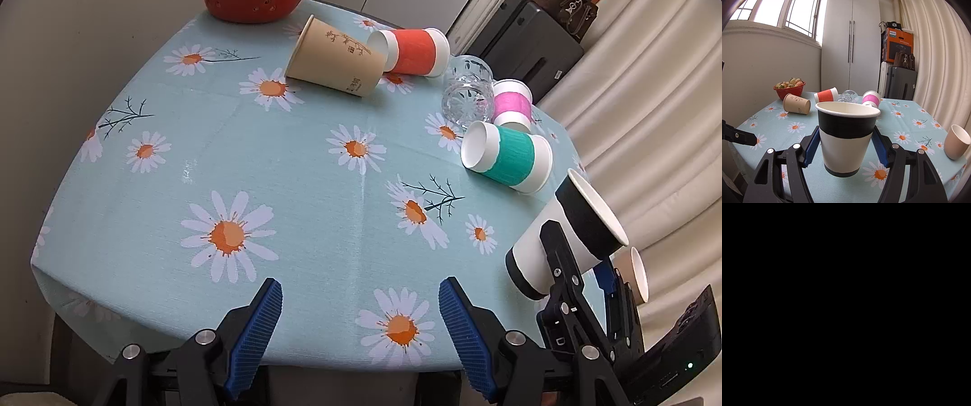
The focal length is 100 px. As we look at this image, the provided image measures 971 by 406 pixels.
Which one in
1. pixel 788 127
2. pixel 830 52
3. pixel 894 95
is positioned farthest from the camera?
pixel 830 52

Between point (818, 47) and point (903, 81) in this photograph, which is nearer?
point (903, 81)

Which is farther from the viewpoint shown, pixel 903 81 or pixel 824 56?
pixel 824 56

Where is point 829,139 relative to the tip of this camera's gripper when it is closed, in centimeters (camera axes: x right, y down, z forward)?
(-1.7, -0.3, -4.3)

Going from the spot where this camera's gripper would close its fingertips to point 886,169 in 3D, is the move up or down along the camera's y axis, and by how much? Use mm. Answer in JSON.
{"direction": "down", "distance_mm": 89}

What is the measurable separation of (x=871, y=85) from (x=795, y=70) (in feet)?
3.952

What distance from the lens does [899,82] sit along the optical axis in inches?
39.88

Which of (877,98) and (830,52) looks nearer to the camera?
(877,98)

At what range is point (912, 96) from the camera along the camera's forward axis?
3.417ft

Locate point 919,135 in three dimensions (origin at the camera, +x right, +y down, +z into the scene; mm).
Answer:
(228, 97, 215)

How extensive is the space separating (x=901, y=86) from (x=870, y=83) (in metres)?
0.621

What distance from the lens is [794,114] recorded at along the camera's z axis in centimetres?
31.2

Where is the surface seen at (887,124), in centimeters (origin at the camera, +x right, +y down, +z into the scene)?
(13.5, 6.5, 28.2)

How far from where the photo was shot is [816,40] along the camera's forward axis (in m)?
1.251

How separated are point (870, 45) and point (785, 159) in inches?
66.09

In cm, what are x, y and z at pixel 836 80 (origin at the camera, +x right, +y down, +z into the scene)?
(-15.8, -40.9, 162.2)

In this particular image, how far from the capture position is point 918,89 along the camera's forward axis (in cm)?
93.6

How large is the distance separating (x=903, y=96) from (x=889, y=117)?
3.112 feet

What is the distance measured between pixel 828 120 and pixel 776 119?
29.9 cm

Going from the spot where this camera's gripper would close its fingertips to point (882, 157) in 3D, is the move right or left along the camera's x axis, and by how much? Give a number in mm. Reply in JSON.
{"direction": "right", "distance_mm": 33}

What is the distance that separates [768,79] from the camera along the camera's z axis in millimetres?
568

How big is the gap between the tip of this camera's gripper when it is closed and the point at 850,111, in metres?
0.030

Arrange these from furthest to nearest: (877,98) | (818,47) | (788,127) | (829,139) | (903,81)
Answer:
(818,47) → (903,81) → (877,98) → (788,127) → (829,139)

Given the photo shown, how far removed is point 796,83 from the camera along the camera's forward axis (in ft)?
1.537

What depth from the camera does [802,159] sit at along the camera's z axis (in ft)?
0.207

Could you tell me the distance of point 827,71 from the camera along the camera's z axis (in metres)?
1.581

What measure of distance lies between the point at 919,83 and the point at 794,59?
1.499 metres
